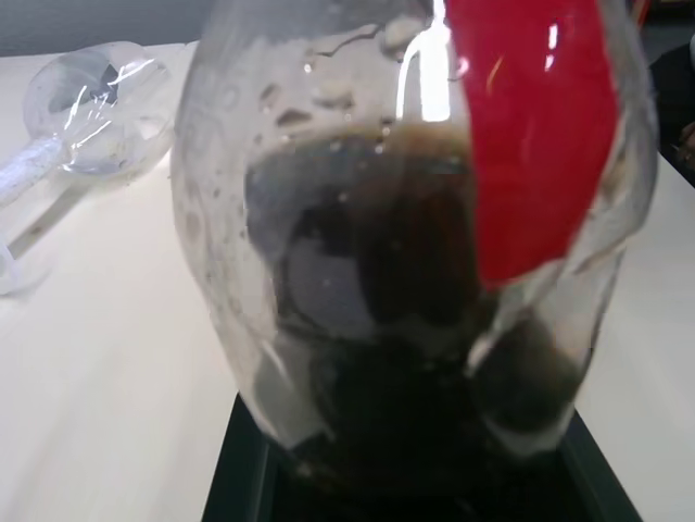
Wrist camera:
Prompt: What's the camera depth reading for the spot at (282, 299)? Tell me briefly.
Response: Its depth is about 4.6 inches.

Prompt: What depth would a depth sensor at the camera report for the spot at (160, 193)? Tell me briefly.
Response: I'd estimate 10.1 inches.

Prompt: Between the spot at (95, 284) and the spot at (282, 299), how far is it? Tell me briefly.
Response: About 5.1 inches apart.

